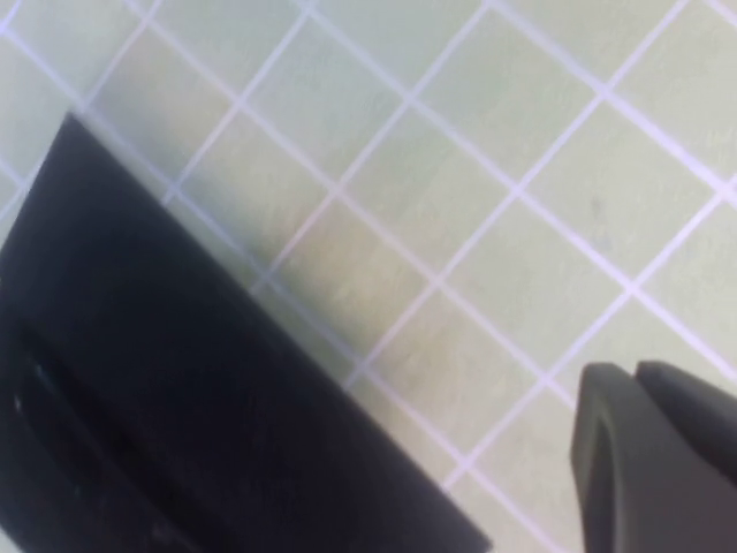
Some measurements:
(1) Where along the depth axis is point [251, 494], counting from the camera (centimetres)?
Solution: ~21.9 centimeters.
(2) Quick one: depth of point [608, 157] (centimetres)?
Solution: ~22.6 centimeters.
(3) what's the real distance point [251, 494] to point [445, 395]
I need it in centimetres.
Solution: ~7.2 centimeters.
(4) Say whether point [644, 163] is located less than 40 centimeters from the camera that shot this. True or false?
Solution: True.
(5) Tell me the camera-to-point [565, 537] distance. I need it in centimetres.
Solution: ~23.4 centimeters.
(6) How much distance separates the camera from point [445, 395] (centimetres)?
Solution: ~24.0 centimeters.
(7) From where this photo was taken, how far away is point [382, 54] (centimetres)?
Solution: ~24.0 centimeters.
